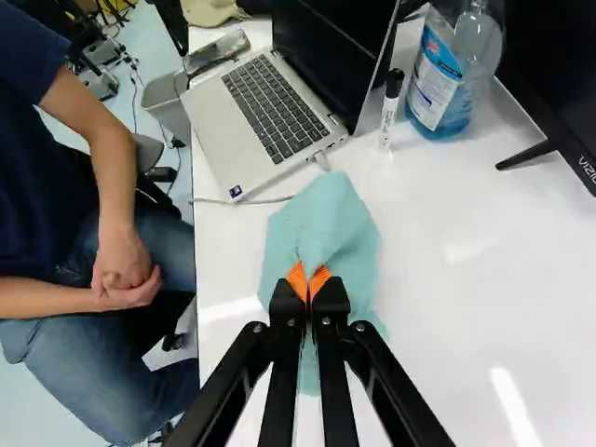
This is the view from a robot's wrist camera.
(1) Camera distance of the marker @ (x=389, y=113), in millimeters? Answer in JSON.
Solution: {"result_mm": 275}
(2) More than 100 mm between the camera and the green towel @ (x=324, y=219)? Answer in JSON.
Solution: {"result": true}
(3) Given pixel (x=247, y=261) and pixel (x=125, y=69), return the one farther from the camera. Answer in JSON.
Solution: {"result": "pixel (x=125, y=69)"}
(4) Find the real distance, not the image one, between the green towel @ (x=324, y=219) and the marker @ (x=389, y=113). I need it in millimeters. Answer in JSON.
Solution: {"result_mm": 182}
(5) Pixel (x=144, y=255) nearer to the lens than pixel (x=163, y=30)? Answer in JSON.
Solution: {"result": true}
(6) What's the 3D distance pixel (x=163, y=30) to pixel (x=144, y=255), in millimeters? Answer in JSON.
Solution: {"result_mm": 3052}
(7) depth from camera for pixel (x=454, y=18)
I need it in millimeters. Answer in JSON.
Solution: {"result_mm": 215}
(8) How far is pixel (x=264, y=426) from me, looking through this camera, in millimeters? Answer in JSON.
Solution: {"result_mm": 81}
